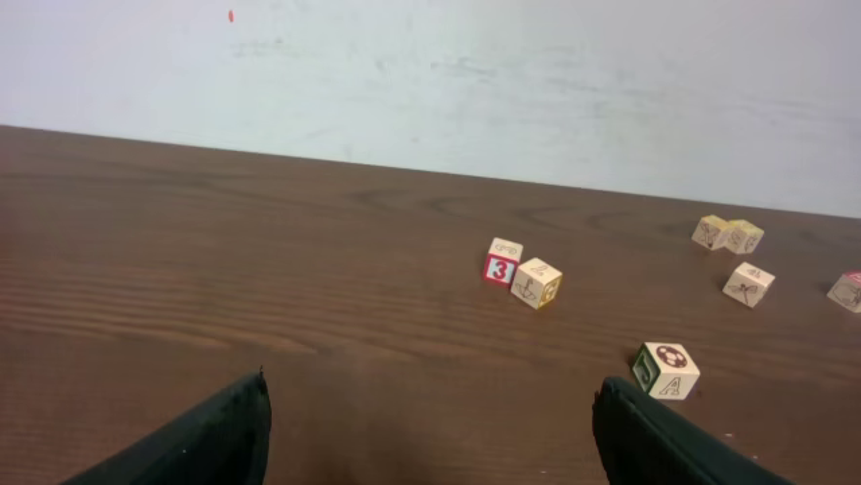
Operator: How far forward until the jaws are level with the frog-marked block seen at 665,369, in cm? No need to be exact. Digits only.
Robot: 16
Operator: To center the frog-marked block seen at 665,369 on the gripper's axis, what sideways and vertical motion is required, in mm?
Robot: right: 162 / down: 142
